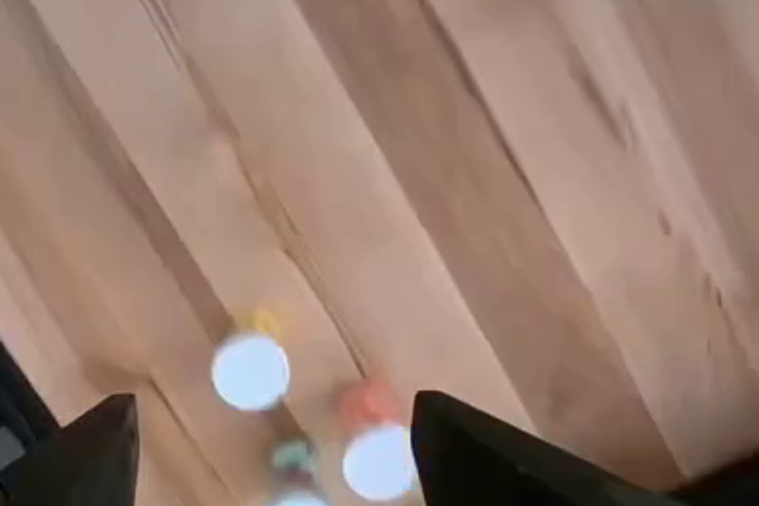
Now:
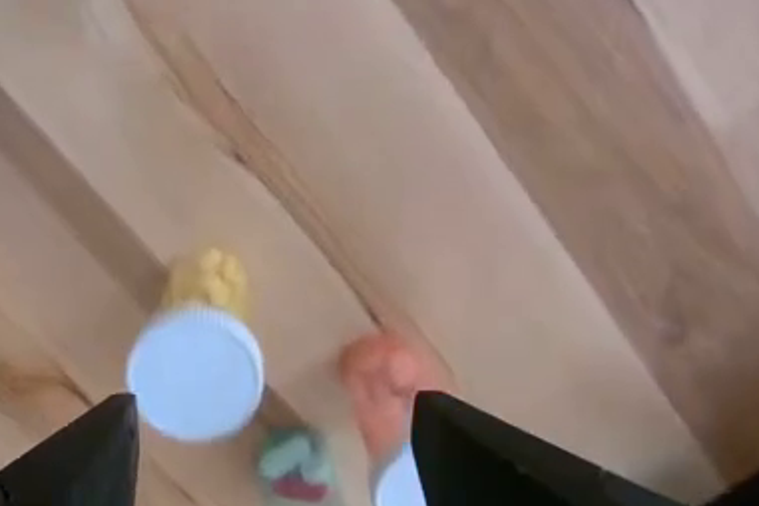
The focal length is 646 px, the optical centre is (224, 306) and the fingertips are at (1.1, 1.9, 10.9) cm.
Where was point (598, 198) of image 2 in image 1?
[510, 310]
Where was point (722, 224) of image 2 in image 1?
[589, 340]
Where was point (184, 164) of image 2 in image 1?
[254, 253]
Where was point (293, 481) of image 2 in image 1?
[293, 472]
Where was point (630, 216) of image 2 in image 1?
[530, 324]
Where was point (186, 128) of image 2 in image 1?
[259, 232]
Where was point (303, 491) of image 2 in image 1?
[298, 480]
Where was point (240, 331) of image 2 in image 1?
[281, 351]
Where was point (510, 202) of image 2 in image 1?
[454, 304]
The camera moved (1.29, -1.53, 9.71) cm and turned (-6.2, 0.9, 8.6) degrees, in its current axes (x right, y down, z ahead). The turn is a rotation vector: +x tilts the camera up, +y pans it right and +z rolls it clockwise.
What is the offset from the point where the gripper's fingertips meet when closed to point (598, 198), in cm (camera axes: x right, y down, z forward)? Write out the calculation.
Same point in image 1: (510, 310)
Lens distortion: small
With the camera's turn undone = (510, 310) rotated by (6.2, -0.9, -8.6) degrees = (493, 198)
Shift in x = 493 − 598 = -105 px
Pixels from centre = 493 − 224 = 269 px
Depth = (focal length × move right − pixels from centre × move ahead) ÷ shift = (646 × 1.29 − 269 × 9.71) ÷ (-105) = (833.34 − 2611.99) ÷ (-105) = -1778.65 ÷ (-105) = 16.9 cm
Right of the camera = (x − centre x) × depth ÷ focal length = (598 − 224) × 16.9 ÷ 646 = 9.8 cm
Down from the camera = (y − centre y) × depth ÷ focal length = (198 − 306) × 16.9 ÷ 646 = -2.8 cm
Offset = (right, down, depth) − fingertips = (9.8, -2.8, 16.9) − (1.1, 1.9, 10.9) = (8.7, -4.7, 6.0) cm
Is that point where the fingertips would close? no
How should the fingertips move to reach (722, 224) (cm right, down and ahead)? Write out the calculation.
Same point in image 1: (589, 340)
Lens distortion: small
With the camera's turn undone = (589, 340) rotated by (6.2, -0.9, -8.6) degrees = (573, 216)
Shift in x = 573 − 722 = -149 px
Pixels from centre = 573 − 224 = 349 px
Depth = (focal length × move right − pixels from centre × move ahead) ÷ shift = (646 × 1.29 − 349 × 9.71) ÷ (-149) = (833.34 − 3388.79) ÷ (-149) = -2555.45 ÷ (-149) = 17.2 cm
Right of the camera = (x − centre x) × depth ÷ focal length = (722 − 224) × 17.2 ÷ 646 = 13.3 cm
Down from the camera = (y − centre y) × depth ÷ focal length = (224 − 306) × 17.2 ÷ 646 = -2.2 cm
Offset = (right, down, depth) − fingertips = (13.3, -2.2, 17.2) − (1.1, 1.9, 10.9) = (12.2, -4.1, 6.3) cm
Is that point where the fingertips would close? no
